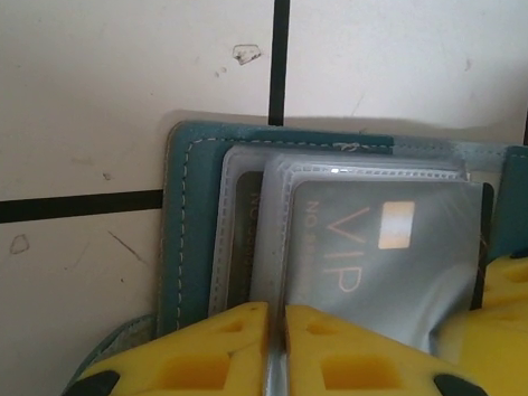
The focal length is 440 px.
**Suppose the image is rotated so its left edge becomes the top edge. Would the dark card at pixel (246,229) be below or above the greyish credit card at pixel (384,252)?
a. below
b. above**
b. above

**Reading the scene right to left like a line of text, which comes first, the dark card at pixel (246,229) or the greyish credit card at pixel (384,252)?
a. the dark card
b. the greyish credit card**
b. the greyish credit card

